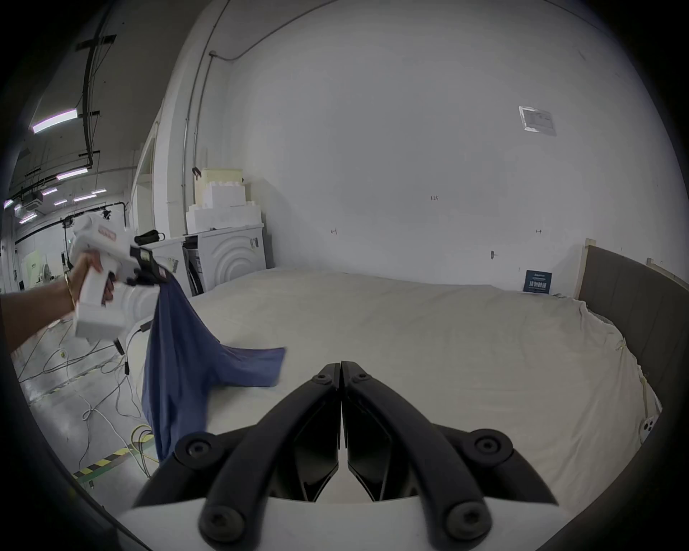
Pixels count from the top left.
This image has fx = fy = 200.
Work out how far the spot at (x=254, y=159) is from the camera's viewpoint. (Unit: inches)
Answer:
Estimated at 60.1 inches.
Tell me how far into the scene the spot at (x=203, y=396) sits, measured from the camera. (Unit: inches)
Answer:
About 12.8 inches.
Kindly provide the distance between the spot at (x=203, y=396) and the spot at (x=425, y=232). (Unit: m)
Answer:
About 1.169 metres apart.
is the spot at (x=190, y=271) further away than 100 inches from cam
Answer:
No
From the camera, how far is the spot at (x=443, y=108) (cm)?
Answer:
Roughly 78.5 centimetres from the viewpoint.
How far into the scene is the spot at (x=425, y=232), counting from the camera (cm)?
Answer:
About 105.9 centimetres from the camera.
